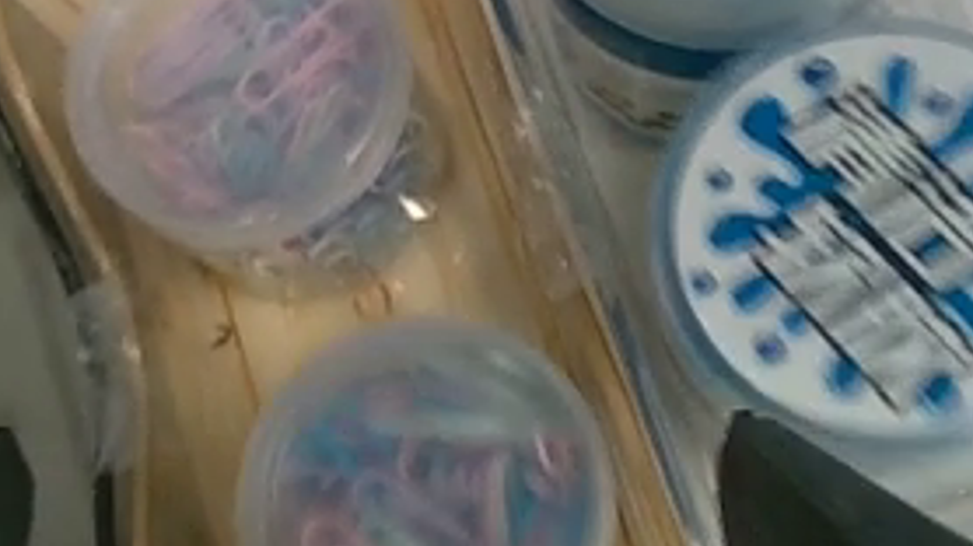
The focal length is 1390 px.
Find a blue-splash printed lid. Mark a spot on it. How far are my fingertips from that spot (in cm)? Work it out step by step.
Where the fingertips would meet: at (371, 456), depth ≈ 14.9 cm
Blue-splash printed lid: at (883, 204), depth ≈ 19.2 cm
Forward = object depth − fingertip depth = 19.2 − 14.9 = 4.3 cm
Right of the fingertips ≈ 7.0 cm
Down from the fingertips ≈ -2.9 cm
Straight-line distance = √(forward² + right² + down²) = √(4.3² + 7.0² + (-2.9)²) = 8.7 cm
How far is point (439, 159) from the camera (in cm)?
25.9
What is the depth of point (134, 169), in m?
0.238
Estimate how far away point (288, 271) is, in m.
0.254
